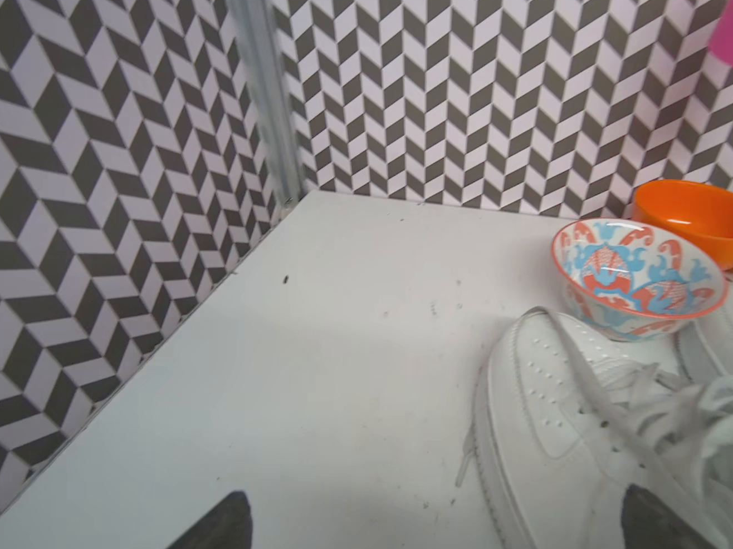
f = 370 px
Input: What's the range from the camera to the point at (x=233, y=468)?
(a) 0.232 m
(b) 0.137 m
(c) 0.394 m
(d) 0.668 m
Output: a
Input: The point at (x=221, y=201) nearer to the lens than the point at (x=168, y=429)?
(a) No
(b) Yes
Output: a
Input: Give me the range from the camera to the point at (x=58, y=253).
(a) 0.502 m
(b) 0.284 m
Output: b
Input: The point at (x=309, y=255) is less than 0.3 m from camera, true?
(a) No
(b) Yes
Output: a
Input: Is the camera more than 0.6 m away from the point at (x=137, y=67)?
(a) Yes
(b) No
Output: b
